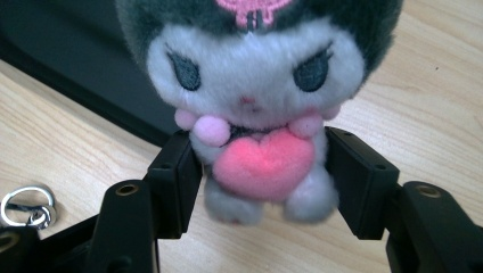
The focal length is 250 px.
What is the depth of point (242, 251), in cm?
17.9
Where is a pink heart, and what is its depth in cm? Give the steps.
Location: (260, 167)
Endpoints: (229, 145), (301, 181)
Span in pixels = √((301 − 229)² + (181 − 145)²) = 80 px
Actual span ≈ 2.6 cm
Depth = focal length × actual span / span in pixels = 250 × 2.6 / 80 = 8.1 cm
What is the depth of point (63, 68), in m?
0.20
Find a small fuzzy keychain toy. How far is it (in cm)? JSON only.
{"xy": [256, 65], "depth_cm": 6.5}
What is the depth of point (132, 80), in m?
0.20
